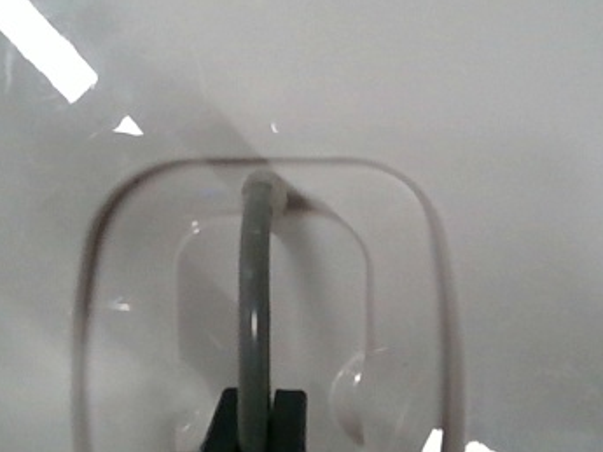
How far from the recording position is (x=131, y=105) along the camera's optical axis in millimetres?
162

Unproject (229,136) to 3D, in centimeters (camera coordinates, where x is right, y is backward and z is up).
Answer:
(-1.7, -16.5, 2.2)

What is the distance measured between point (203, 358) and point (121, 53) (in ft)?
0.26

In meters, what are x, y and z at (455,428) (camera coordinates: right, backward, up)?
(0.039, -0.175, -0.052)

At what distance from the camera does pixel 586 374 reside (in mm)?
173

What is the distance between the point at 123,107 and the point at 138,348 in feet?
0.20

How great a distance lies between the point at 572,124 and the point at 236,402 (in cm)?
10.5

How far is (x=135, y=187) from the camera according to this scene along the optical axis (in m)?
0.17

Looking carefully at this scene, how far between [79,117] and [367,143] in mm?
70

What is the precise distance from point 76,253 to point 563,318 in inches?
4.83

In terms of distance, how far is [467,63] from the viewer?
0.16 m

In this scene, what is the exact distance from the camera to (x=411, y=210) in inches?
6.64

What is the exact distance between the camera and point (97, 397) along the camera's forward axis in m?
0.17

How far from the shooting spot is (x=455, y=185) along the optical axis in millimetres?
167

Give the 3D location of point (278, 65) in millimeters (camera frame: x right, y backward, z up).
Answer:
(-5, -162, 39)

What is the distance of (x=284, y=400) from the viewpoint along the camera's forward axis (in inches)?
6.08

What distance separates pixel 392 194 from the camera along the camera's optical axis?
16.8 cm
